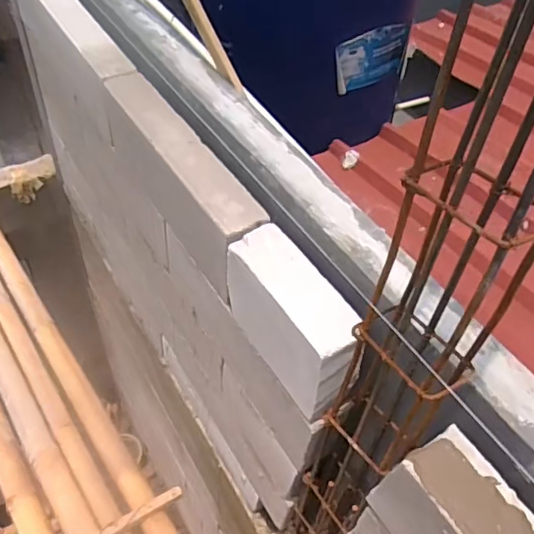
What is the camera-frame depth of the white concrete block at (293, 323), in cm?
96.8
